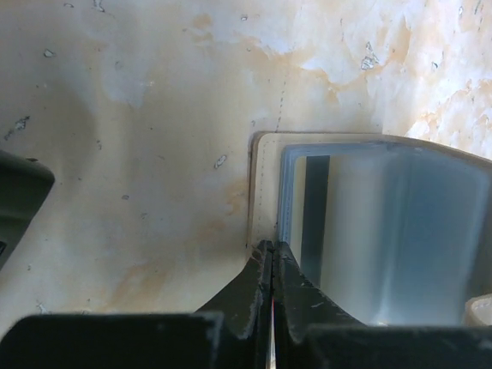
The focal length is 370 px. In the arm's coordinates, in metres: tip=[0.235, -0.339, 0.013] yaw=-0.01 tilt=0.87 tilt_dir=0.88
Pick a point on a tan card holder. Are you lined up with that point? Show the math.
Tan card holder: pixel (390, 152)
Spot straight below the gripper: (262, 245)
Error right in the image ~ 0.070 m
Error up in the image ~ 0.036 m
Image right, in the arm's axes = (cos(yaw), sin(yaw)) = (cos(-0.01), sin(-0.01)) = (1.000, -0.010)
Image up, in the arm's axes = (-sin(yaw), cos(yaw)) = (0.010, 1.000)
Move = error right * image right + error up * image up = 0.070 * (1.000, -0.010) + 0.036 * (0.010, 1.000) = (0.070, 0.035) m
Target = tip + move = (0.235, -0.339) + (0.070, 0.035) = (0.305, -0.304) m
Length of the move = sqrt(0.070**2 + 0.035**2) = 0.078 m
Lined up (within 0.02 m)? 0.078 >= 0.02, so no
